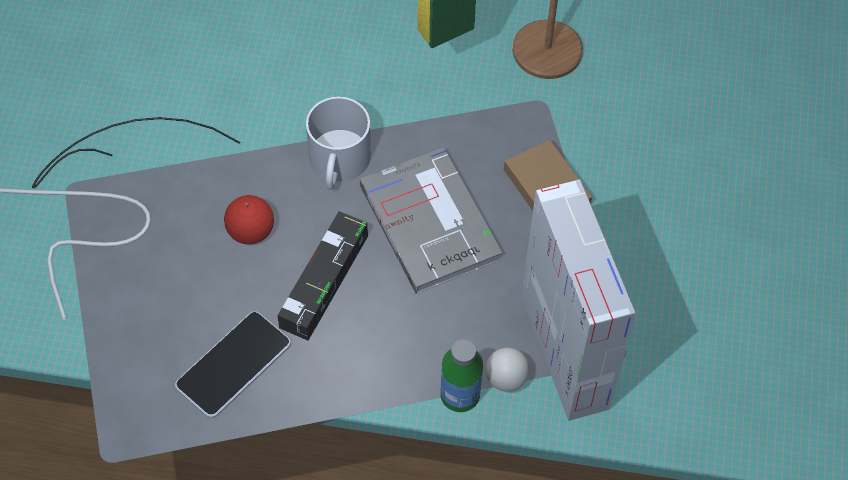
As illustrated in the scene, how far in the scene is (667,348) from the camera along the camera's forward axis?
2.149 m

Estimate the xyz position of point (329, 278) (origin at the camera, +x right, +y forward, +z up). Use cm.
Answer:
(-12.5, 215.1, -5.1)

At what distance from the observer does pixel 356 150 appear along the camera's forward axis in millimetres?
2221

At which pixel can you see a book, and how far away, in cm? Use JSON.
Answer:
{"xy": [430, 220], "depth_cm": 222.0}

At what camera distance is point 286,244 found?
2.221 meters

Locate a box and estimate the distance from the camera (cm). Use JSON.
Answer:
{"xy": [576, 299], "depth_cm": 189.3}

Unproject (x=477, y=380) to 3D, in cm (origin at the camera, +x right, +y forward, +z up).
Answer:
(6.7, 203.4, -17.6)

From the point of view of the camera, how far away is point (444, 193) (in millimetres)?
2242

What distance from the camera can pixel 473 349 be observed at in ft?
6.569

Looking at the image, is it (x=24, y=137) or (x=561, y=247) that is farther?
(x=24, y=137)

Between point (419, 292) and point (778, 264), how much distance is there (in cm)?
49.2

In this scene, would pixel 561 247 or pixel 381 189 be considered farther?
pixel 381 189

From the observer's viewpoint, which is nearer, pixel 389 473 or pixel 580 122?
pixel 580 122

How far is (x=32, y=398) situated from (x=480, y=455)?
30.34 inches

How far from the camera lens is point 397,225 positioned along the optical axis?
2215mm

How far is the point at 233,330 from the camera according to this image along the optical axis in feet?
7.033

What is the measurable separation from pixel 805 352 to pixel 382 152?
64.4 centimetres

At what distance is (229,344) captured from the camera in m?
2.133

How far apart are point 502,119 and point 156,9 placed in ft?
1.795
